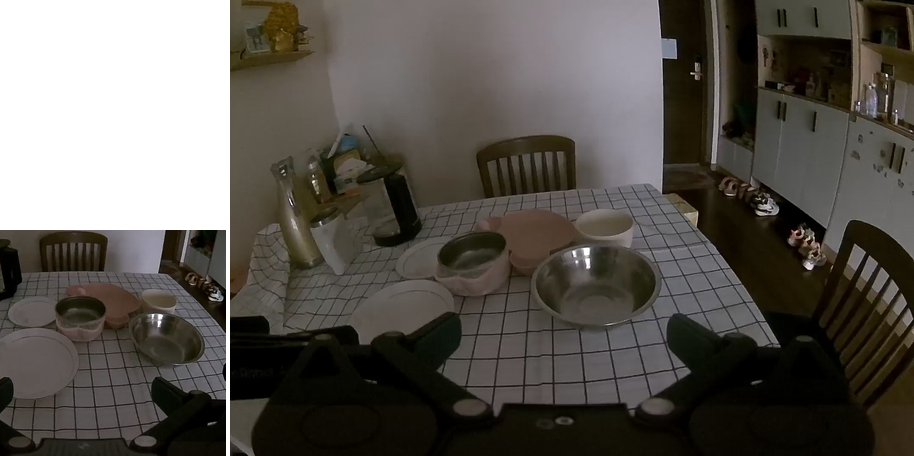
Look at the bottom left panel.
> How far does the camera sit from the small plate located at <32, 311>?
59.1 centimeters
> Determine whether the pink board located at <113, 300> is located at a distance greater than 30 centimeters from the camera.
yes
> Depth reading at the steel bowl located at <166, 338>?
56.4 centimeters
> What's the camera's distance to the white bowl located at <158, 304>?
61.8 centimeters
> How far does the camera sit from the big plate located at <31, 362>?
43.7 centimeters
